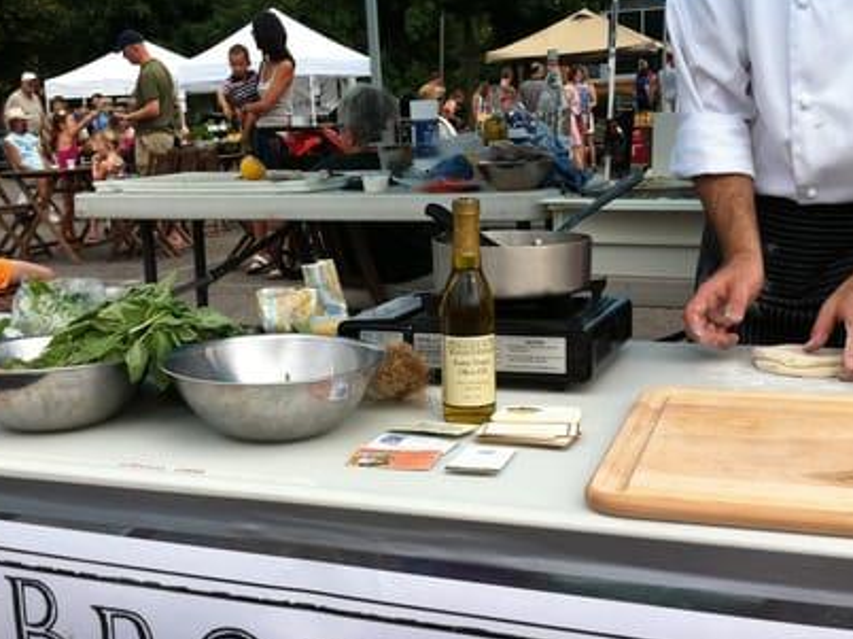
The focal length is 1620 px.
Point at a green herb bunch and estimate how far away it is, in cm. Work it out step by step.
Location: (134, 334)
Edge pixels: (24, 364), (230, 319)
Size in the image = sqrt((230 - 24)^2 + (364 - 319)^2) = 211 px
Real size: about 31.1 cm
Depth = focal length * real size / size in the image = 1620 * 31.1 / 211 = 238.8 cm
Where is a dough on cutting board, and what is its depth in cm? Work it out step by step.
Location: (798, 361)
Edge pixels: (754, 357), (843, 364)
Size in the image = sqrt((843 - 754)^2 + (364 - 357)^2) = 89 px
Real size: about 13.4 cm
Depth = focal length * real size / size in the image = 1620 * 13.4 / 89 = 243.9 cm
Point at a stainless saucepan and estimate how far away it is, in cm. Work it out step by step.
Location: (529, 253)
Edge pixels: (433, 270), (637, 183)
Size in the image = sqrt((637 - 433)^2 + (270 - 183)^2) = 222 px
Real size: about 32.9 cm
Depth = focal length * real size / size in the image = 1620 * 32.9 / 222 = 240.1 cm
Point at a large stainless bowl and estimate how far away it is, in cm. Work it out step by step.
Location: (274, 383)
Edge pixels: (179, 385), (370, 381)
Size in the image = sqrt((370 - 179)^2 + (385 - 381)^2) = 191 px
Real size: about 26.3 cm
Depth = focal length * real size / size in the image = 1620 * 26.3 / 191 = 223.1 cm
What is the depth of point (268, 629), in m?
2.09
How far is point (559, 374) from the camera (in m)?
2.43
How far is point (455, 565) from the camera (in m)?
2.00
